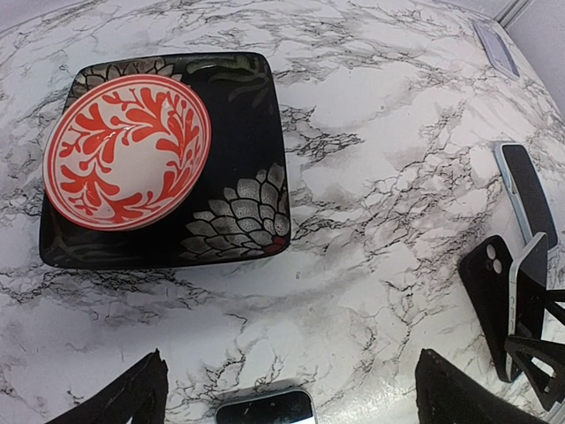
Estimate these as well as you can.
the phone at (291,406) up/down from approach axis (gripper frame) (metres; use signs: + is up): -0.109
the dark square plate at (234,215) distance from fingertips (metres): 0.141
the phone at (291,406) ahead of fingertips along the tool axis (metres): 0.047
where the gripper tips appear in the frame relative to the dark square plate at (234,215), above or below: below
